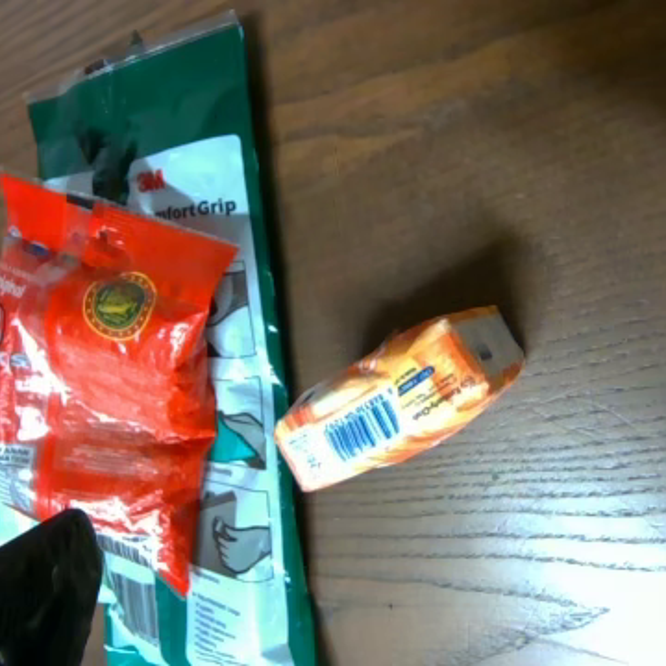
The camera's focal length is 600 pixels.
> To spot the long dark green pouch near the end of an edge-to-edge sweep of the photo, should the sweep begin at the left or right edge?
Right
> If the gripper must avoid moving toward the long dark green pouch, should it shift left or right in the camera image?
Right
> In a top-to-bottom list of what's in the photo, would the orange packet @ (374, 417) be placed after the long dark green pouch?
Yes
